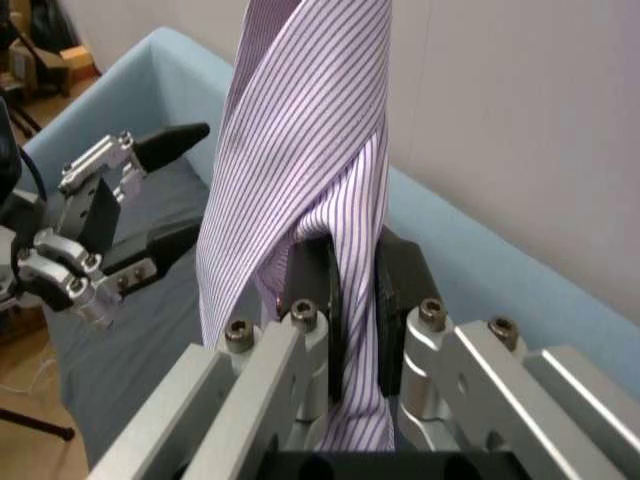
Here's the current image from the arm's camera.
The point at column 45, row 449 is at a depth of 1329 millimetres.
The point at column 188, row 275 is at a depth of 1054 millimetres.
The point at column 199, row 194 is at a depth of 1412 millimetres.
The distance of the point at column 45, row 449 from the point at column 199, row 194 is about 1004 millimetres.
